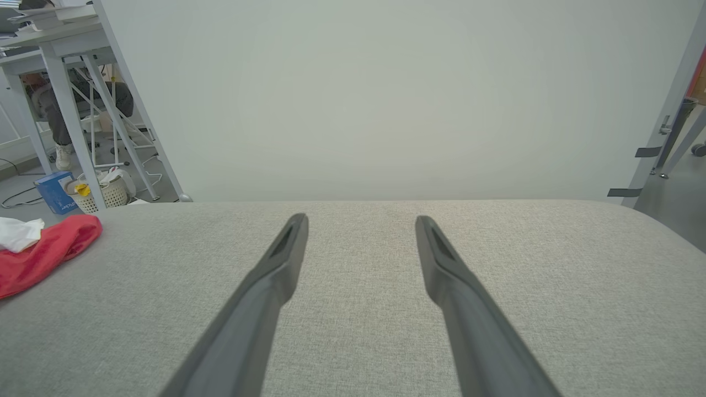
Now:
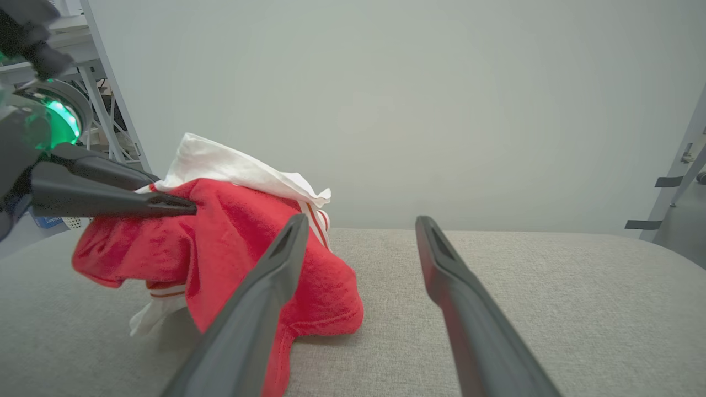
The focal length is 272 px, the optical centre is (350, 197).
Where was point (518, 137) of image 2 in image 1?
[508, 113]
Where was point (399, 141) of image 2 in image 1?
[398, 120]
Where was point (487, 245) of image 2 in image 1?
[476, 210]
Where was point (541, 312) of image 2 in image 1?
[517, 261]
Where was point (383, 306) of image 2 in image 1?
[386, 259]
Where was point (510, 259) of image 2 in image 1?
[495, 221]
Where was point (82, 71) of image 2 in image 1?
[85, 59]
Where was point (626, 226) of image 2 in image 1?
[609, 194]
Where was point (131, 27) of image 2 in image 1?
[140, 17]
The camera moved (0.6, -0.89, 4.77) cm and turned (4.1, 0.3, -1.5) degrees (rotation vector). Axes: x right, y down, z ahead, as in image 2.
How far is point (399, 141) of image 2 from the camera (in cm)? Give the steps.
Same point in image 1: (398, 120)
Lens distortion: small
Corrected for the turn = (398, 120) rotated by (-4.1, -0.3, 1.5) degrees = (397, 142)
Disparity in x = 397 − 399 = -2 px, too small to triangulate
Estimated depth ≈ 50.4 cm
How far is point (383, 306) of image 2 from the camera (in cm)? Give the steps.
Same point in image 1: (386, 259)
Lens distortion: small
Corrected for the turn = (386, 259) rotated by (-4.1, -0.3, 1.5) degrees = (383, 281)
Disparity in y = 281 − 306 = -25 px
Pixels from centre = 281 − 197 = 84 px
Depth = (focal length × move down − pixels from centre × move ahead) ÷ disparity = (272 × (-0.89) − 84 × 4.77) ÷ (-25) = (-242.08 − 400.68) ÷ (-25) = -642.76 ÷ (-25) = 25.7 cm
